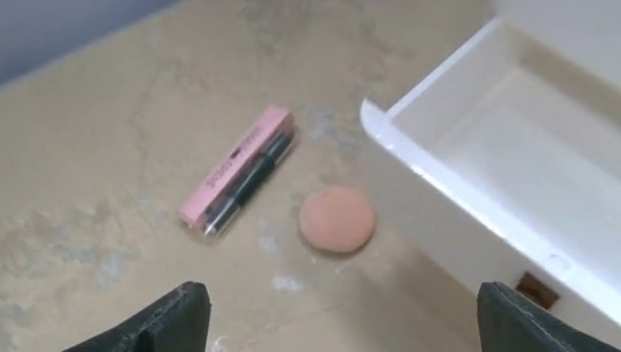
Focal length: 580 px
> How far is the open drawer seen at (601, 198) from where the picture was taken?
34.8 cm
> Quick sanity check: the stick seen at (236, 168) more than 30 cm out from the camera? Answer yes or no.
yes
> Camera distance of the spot at pixel (204, 62)?
56.8 cm
> Is the spot at pixel (219, 75) more remote from the camera than the spot at pixel (283, 300)? Answer yes or no.
yes
> The spot at pixel (464, 276) is it farther from camera than the spot at pixel (274, 182)? Answer yes or no.
no
> Can you measure the stick seen at (236, 168) to the open drawer seen at (601, 198)?
26.9 cm
